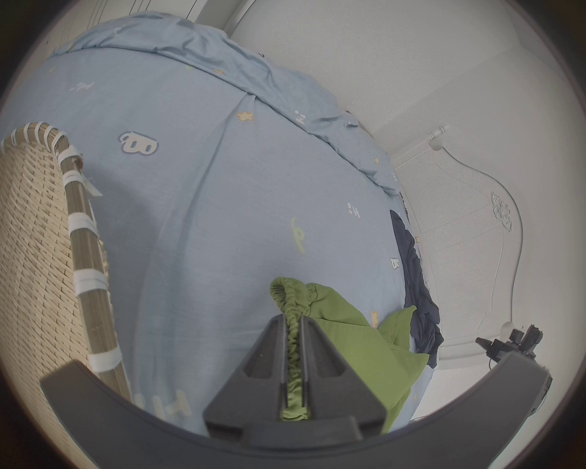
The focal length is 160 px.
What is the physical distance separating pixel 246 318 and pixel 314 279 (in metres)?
0.10

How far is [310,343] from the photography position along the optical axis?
6.5 centimetres

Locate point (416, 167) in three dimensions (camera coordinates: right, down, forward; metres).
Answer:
(0.871, -0.474, 0.892)

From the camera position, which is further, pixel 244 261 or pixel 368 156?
pixel 368 156

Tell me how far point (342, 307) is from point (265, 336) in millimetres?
73

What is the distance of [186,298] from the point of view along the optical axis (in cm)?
10.9

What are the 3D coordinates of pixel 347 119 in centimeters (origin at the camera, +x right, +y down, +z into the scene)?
(20.1, -42.7, 49.0)

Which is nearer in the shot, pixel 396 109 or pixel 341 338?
pixel 341 338

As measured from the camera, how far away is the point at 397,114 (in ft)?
3.69

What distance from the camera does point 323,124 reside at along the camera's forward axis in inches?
15.49

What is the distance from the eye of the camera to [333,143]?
42.9cm

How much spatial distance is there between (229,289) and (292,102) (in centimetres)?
44.2

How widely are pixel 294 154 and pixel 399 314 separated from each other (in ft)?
1.34

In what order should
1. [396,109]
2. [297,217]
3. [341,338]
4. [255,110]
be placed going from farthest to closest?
[396,109] > [255,110] > [297,217] > [341,338]

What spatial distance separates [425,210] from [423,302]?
68.5cm

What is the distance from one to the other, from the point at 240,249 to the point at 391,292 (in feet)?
1.26

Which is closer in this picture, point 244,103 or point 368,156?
point 244,103

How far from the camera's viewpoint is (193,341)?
99mm

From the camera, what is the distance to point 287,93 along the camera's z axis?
0.33m

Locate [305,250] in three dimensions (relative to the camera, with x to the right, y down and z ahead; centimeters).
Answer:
(1.7, 2.1, 21.4)

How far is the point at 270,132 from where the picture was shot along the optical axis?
0.27 metres

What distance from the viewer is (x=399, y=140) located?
108.9 cm

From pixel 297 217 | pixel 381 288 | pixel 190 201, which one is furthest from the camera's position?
pixel 381 288
